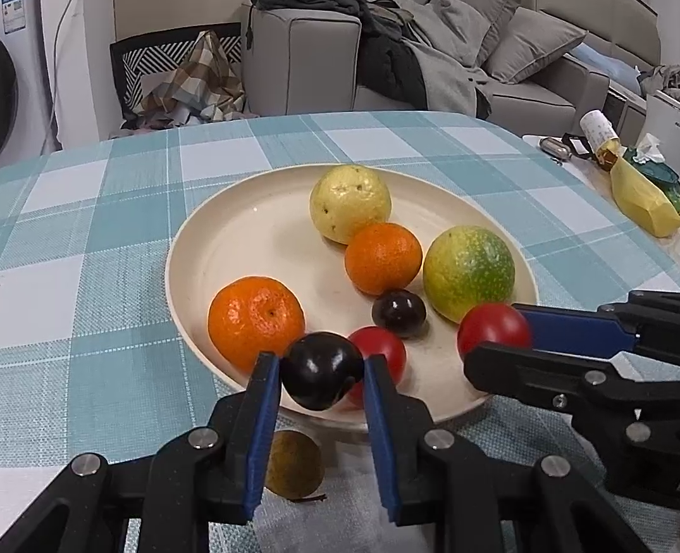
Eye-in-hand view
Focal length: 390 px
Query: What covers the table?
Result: A blue-green and white checked tablecloth covers it.
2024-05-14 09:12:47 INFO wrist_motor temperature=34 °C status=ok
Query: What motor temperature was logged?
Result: 34 °C
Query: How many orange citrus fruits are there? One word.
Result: Two
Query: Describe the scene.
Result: Black gripper jaws with blue inner pads reach over a table, with a shiny dark round item held between one pair and a red tomato at another gripper on the right. Several fruits and a tomato are on a round dish, and a small brownish fruit sits in front of it. A grey sofa with cushions and clothing is in the background.
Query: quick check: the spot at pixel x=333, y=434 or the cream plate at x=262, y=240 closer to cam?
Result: the spot at pixel x=333, y=434
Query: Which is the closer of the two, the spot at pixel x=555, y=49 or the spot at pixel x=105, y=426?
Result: the spot at pixel x=105, y=426
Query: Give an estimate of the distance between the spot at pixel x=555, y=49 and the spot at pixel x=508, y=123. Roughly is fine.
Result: roughly 50 cm
